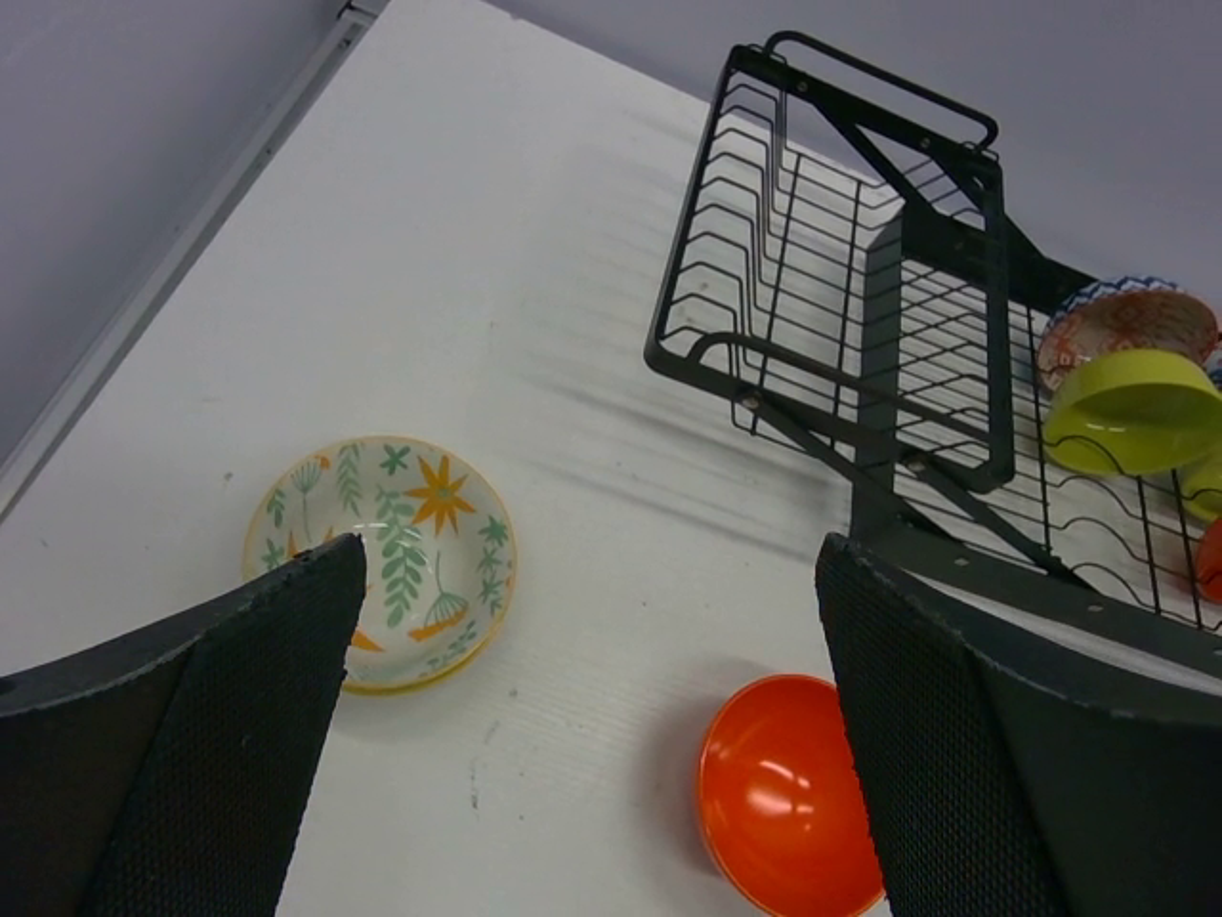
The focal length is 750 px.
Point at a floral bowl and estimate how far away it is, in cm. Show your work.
Location: (392, 553)
Endpoints: (300, 460), (478, 652)
Apparent span = √((478 - 300)² + (652 - 460)²) = 262 px
Actual span ≈ 12.2 cm
Depth = focal length × actual span / apparent span = 750 × 12.2 / 262 = 34.9 cm
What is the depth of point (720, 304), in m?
0.540
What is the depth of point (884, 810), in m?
0.112
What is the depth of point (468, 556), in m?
0.381
